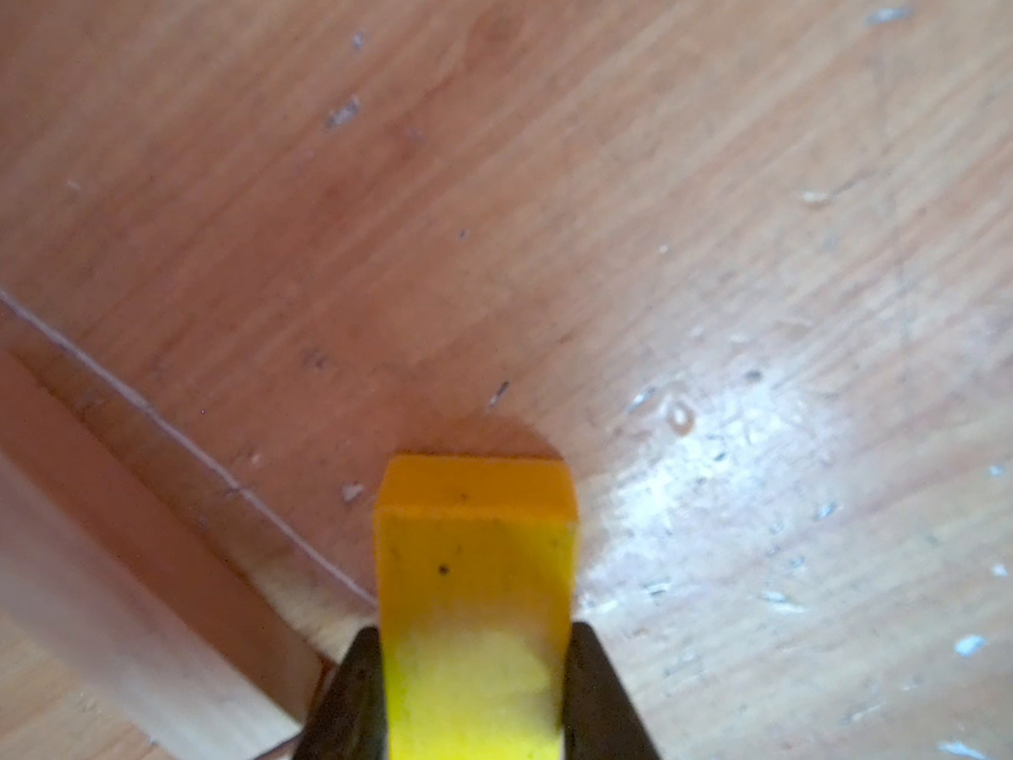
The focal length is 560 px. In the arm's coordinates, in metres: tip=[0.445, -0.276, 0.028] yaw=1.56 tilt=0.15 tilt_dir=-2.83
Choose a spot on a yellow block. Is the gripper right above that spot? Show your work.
Yellow block: at (476, 571)
Spot straight below the gripper: (477, 652)
Error right in the image ≈ 0.001 m
Error up in the image ≈ 0.022 m
Image right, in the arm's axes = (cos(yaw), sin(yaw)) = (cos(1.56), sin(1.56)) = (0.011, 1.000)
Image up, in the arm's axes = (-sin(yaw), cos(yaw)) = (-1.000, 0.011)
Move = error right × image right + error up × image up = 0.001 × (0.011, 1.000) + 0.022 × (-1.000, 0.011) = (-0.022, 0.001) m
New position = tip + move = (0.445, -0.276) + (-0.022, 0.001) = (0.423, -0.275) m
Length of the move = √((-0.022)² + 0.001²) = 0.022 m
Lined up (within 0.02 m)? 0.022 ≥ 0.02, so no
